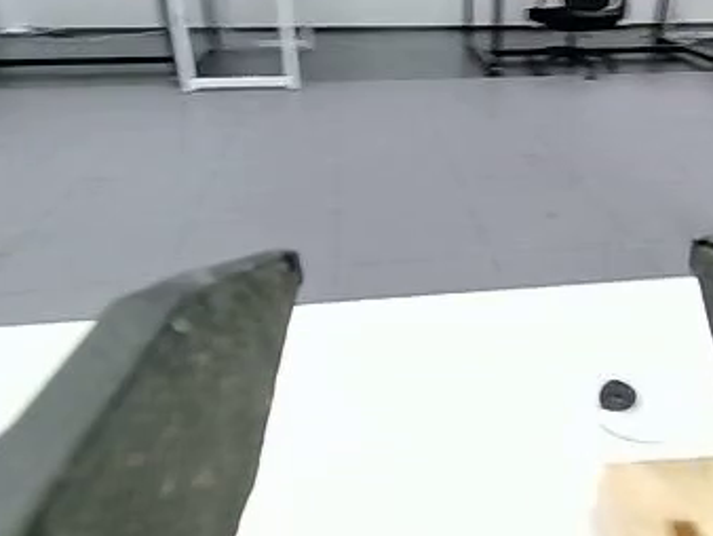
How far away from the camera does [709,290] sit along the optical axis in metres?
0.08

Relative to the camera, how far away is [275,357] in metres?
0.10

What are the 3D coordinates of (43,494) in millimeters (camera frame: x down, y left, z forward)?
(19, 27, 61)

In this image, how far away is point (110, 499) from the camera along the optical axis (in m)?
0.07

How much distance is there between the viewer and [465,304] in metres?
0.46

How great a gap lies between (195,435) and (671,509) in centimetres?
29.1

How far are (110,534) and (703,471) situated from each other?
0.32m

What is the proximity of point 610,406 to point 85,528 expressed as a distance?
1.137ft

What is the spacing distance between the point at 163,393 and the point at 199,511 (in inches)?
0.60

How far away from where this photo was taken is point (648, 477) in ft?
1.02

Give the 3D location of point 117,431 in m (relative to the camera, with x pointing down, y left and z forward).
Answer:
(0.016, 0.023, 0.068)

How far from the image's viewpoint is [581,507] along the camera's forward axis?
0.31 metres

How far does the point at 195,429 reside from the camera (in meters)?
0.08

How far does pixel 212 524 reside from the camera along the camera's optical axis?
79 mm

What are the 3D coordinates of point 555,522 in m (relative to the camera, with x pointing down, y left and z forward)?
(0.122, -0.096, 0.301)

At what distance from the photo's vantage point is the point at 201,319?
0.259 feet
